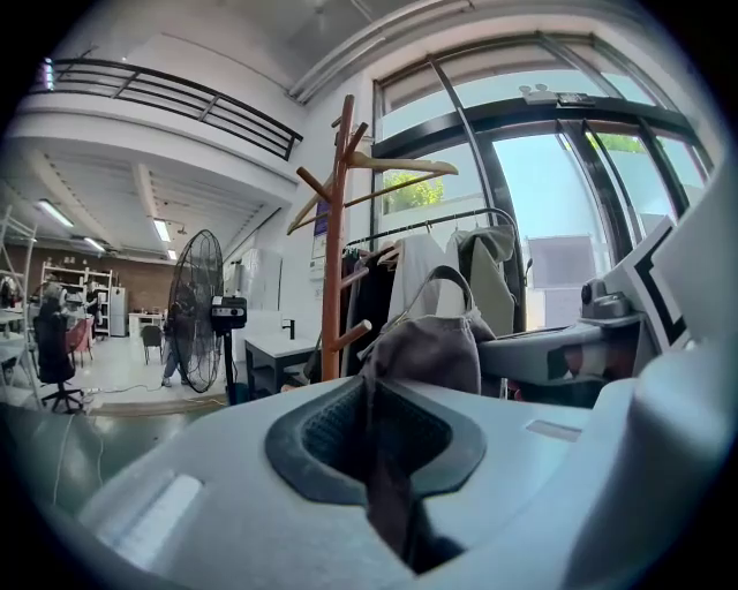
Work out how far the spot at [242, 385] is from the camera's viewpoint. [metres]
1.336
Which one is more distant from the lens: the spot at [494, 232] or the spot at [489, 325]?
spot at [494, 232]
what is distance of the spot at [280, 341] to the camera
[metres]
1.337
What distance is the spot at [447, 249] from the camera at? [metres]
0.558
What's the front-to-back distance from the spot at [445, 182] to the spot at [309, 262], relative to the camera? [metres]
0.329
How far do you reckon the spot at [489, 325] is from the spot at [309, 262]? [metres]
1.421
